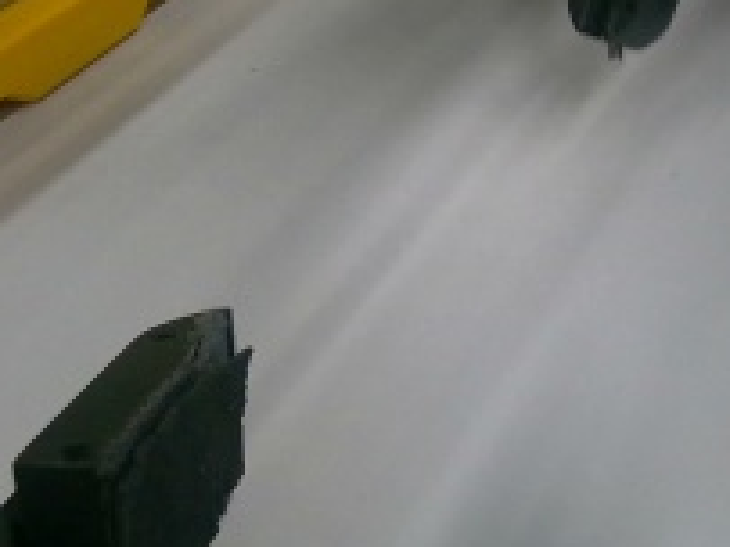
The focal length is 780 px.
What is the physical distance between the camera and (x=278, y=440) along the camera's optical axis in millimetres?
200

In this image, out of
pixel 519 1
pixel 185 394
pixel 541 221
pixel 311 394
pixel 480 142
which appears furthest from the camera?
pixel 519 1

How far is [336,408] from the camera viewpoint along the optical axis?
0.205 m

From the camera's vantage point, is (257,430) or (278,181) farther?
(278,181)

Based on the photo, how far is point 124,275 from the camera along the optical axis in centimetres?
23.3

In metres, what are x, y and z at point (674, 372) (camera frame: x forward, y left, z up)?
(0.207, -0.085, -0.027)

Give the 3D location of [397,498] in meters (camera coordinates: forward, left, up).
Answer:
(0.190, -0.008, -0.055)

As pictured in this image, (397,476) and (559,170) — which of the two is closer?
(397,476)

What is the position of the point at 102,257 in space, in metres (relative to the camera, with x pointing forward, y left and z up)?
(0.237, 0.076, 0.004)

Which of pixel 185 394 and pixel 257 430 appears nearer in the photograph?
pixel 185 394

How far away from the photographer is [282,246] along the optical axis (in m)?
0.238

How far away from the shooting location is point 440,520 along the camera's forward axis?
0.186 m

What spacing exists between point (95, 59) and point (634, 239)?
7.73 inches

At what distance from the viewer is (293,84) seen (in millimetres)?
280

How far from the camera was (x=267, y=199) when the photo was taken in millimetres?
249

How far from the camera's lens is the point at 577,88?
0.277 m

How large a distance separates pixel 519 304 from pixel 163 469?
0.525 ft

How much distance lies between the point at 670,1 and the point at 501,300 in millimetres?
103

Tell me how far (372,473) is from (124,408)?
12.6 cm

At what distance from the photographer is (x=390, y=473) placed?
194 mm

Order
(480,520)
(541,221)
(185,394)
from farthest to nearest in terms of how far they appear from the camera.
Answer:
(541,221) → (480,520) → (185,394)
